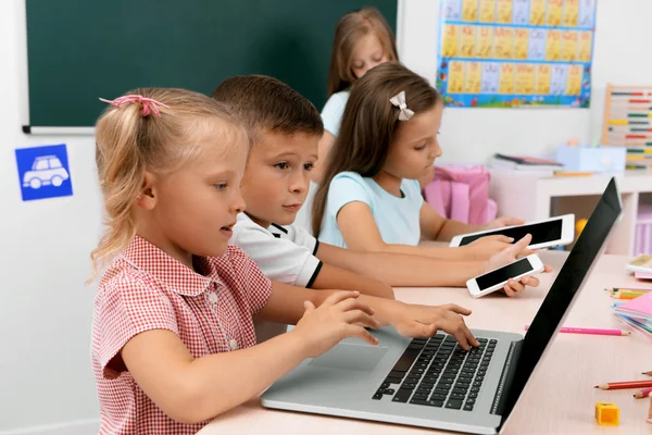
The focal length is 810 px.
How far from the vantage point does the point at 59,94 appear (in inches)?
97.9

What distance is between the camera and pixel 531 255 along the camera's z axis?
1578 mm

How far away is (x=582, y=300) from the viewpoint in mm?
1488

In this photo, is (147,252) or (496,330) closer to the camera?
(147,252)

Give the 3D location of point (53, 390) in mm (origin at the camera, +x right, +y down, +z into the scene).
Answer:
(-876, 558, 2611)

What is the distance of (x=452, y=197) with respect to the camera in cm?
303

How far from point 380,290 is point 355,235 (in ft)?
1.16

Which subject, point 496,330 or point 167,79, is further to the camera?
point 167,79

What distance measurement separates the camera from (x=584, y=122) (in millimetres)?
3611

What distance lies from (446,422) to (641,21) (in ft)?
10.6

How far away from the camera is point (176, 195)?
3.36 ft

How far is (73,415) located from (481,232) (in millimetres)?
1542

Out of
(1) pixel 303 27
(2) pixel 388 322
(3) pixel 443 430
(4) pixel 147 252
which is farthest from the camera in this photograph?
(1) pixel 303 27

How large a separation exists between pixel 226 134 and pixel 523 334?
0.55m

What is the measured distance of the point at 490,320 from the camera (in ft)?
4.40

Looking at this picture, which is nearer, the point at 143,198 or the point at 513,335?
the point at 143,198

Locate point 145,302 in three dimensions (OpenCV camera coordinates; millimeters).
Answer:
(-209, 99, 938)

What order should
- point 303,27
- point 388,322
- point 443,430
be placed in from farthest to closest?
point 303,27 → point 388,322 → point 443,430

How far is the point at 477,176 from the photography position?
308cm

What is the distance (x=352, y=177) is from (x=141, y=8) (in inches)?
42.8

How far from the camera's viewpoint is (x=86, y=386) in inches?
105

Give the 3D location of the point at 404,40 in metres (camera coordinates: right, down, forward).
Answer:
(0.31, -0.69, 3.18)

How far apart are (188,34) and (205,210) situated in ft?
5.81
